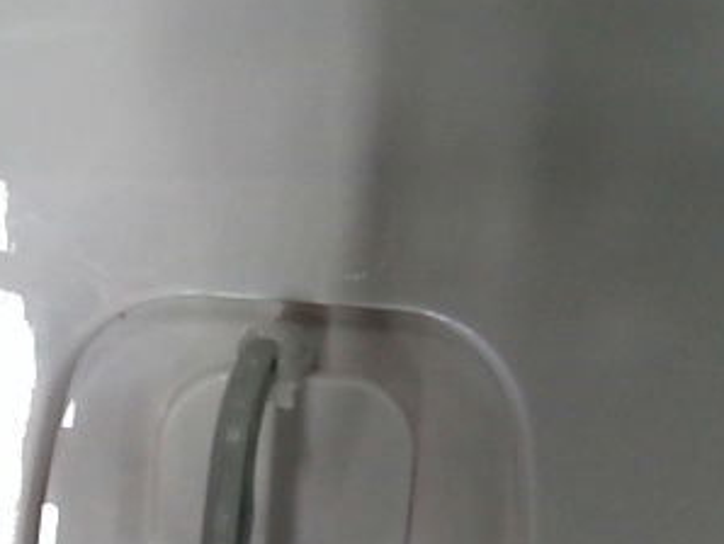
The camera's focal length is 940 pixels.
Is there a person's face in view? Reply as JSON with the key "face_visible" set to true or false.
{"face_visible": false}
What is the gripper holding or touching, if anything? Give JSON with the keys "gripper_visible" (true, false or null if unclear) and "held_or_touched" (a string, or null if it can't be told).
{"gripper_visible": null, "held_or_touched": null}
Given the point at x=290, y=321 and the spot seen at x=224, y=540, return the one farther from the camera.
The point at x=290, y=321.
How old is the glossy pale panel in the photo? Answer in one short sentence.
The photo can't show how old the panel is.
